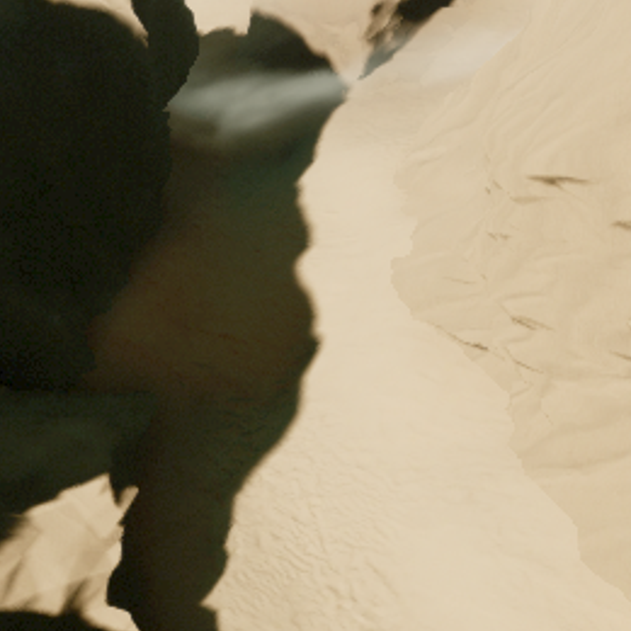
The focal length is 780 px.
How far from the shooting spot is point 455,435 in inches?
784

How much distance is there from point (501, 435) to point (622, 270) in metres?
5.31

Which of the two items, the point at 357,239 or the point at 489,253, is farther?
the point at 357,239

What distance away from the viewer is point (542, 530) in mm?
16993

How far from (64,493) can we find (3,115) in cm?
1311

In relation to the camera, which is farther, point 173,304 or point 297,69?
point 297,69

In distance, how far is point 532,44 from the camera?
2235 centimetres

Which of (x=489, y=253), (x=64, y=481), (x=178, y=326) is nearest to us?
(x=64, y=481)

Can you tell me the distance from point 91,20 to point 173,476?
1474cm

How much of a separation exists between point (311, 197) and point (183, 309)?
22.5 ft

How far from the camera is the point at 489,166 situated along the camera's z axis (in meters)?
18.8

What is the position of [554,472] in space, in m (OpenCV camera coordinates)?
(5.14, 3.55, 17.56)

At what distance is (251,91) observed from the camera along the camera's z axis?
128 feet

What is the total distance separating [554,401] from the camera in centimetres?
1787

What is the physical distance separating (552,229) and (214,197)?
1642 centimetres

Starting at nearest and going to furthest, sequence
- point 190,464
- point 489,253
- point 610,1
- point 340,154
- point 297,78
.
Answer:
point 610,1 < point 489,253 < point 190,464 < point 340,154 < point 297,78

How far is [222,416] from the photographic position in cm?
2311

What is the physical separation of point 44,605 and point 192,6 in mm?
41819

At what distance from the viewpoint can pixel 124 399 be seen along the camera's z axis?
21663mm

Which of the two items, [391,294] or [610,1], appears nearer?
[610,1]

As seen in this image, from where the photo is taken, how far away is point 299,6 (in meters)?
37.9

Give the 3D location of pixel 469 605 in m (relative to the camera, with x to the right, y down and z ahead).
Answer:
(3.20, 6.24, 16.44)

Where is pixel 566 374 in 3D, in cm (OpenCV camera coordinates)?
(529, 140, 1751)
